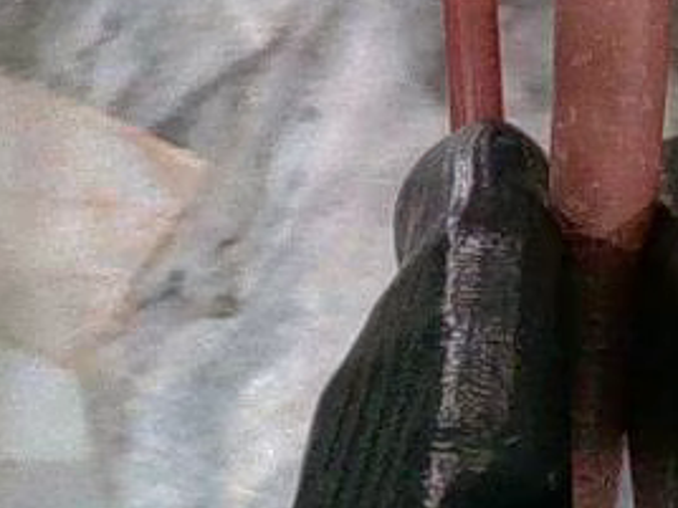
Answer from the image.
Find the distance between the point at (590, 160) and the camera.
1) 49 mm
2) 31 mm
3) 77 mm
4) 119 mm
3) 77 mm
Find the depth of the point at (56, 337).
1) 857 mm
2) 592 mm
1) 857 mm
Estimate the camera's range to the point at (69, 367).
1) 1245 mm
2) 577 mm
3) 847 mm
3) 847 mm
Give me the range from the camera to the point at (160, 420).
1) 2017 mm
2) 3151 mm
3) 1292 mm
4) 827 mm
4) 827 mm
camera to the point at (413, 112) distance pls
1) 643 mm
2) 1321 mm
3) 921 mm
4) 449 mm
3) 921 mm
